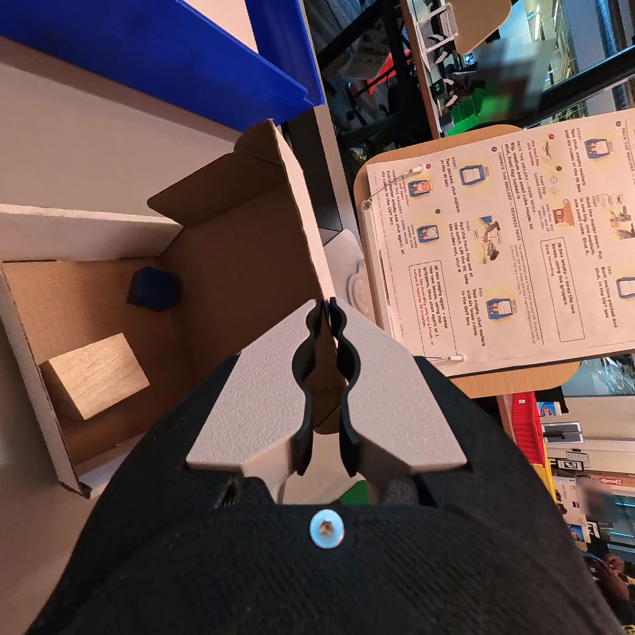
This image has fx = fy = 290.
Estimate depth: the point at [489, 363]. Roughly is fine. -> 14 in.
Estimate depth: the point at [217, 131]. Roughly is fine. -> 14 in.
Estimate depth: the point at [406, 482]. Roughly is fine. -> 2 in.
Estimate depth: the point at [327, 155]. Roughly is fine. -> 22 in.
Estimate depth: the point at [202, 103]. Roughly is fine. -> 12 in.
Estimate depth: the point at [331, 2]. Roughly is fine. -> 107 in.
